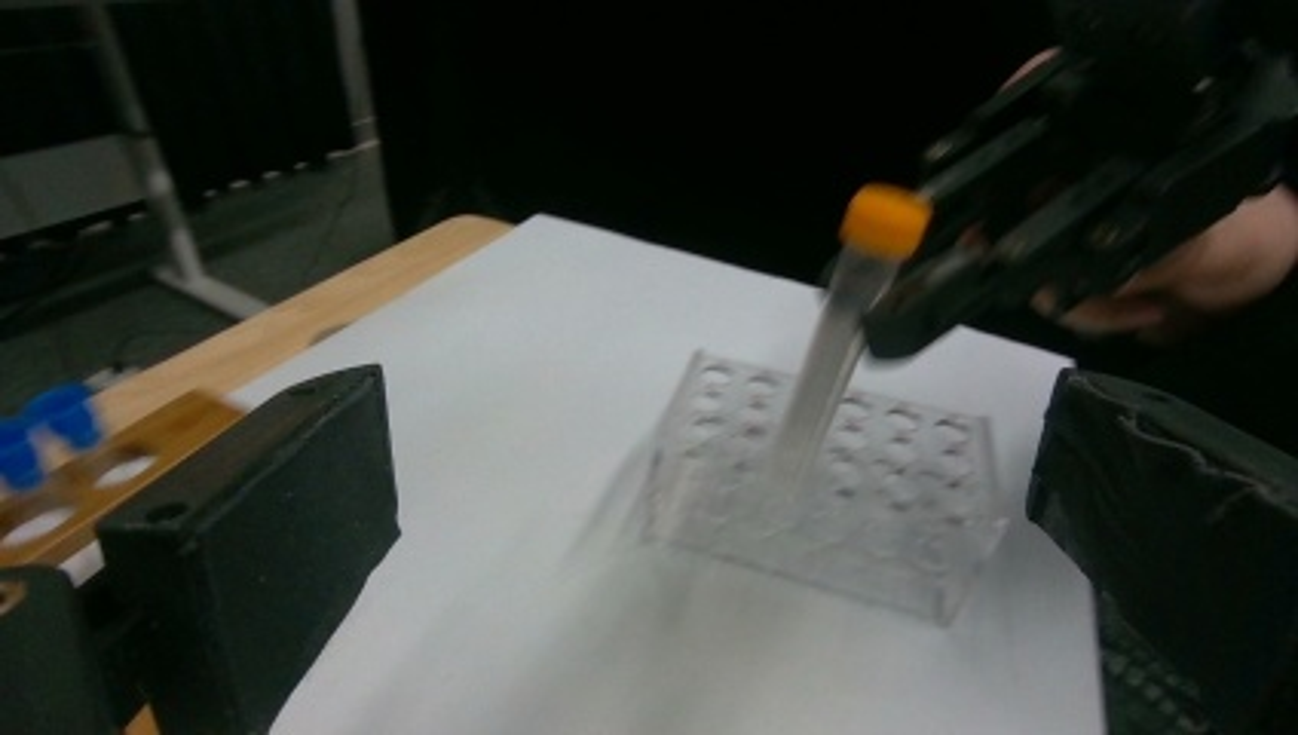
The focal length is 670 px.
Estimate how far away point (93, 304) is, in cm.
156.8
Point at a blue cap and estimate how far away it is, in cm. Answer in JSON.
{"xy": [59, 408], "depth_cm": 22.2}
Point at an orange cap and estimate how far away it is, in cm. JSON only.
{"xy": [889, 212], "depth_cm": 18.9}
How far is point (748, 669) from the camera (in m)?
0.292
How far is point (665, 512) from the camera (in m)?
0.334
